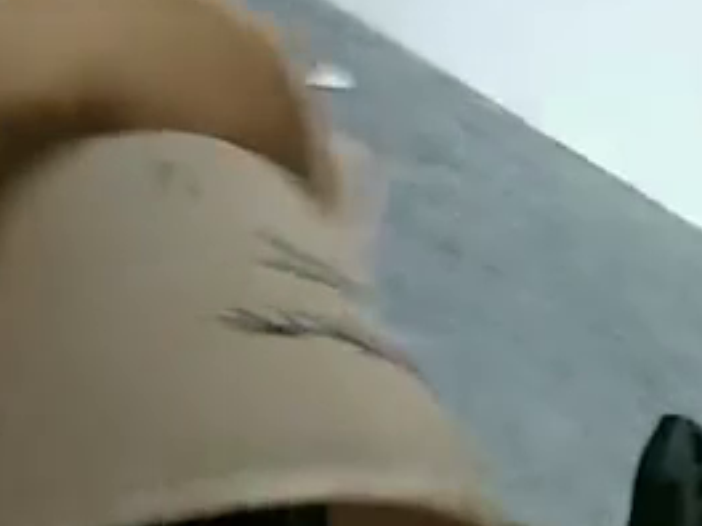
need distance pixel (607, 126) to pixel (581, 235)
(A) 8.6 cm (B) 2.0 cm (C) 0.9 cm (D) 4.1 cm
(D)

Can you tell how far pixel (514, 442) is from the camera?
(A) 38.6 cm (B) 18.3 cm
(A)

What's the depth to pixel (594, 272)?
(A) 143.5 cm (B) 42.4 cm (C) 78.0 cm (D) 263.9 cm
(B)

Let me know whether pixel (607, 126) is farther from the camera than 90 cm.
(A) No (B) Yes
(A)

